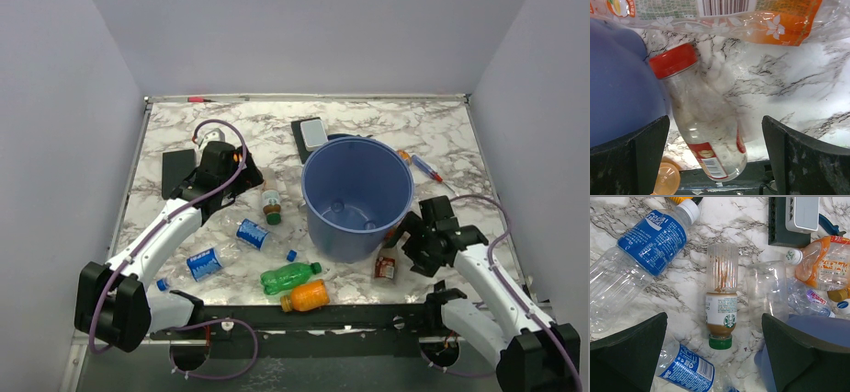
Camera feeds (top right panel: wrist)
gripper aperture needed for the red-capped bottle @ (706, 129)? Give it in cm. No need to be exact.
6

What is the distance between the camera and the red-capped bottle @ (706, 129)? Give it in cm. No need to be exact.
15

